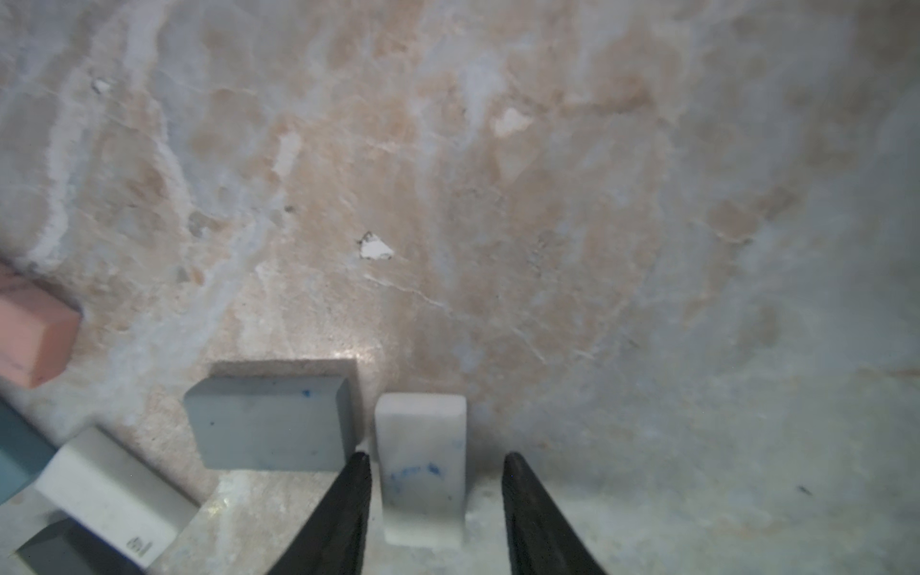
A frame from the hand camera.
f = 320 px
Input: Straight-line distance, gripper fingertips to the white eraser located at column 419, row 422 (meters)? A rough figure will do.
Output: ~0.02 m
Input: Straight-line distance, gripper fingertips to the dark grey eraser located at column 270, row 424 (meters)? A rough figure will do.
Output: ~0.05 m
